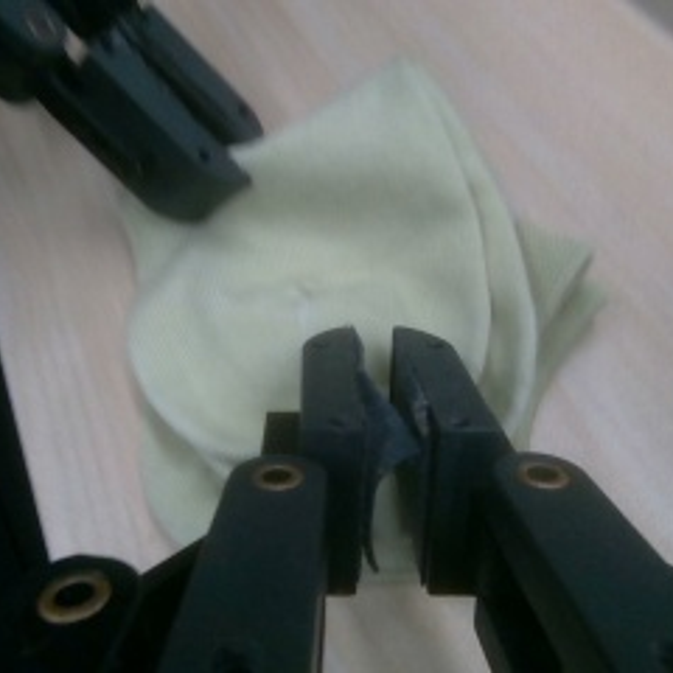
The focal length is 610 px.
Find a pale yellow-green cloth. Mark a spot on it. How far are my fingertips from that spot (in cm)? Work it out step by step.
Where the fingertips would meet: at (364, 372), depth ≈ 11.2 cm
Pale yellow-green cloth: at (368, 239), depth ≈ 12.2 cm
Forward = object depth - fingertip depth = 12.2 - 11.2 = 1.0 cm
Right of the fingertips ≈ 0.2 cm
Down from the fingertips ≈ -2.6 cm
Straight-line distance = √(forward² + right² + down²) = √(1.0² + 0.2² + (-2.6)²) = 2.8 cm
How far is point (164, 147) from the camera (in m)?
0.123
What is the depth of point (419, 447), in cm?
7.5
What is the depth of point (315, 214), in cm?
12.6
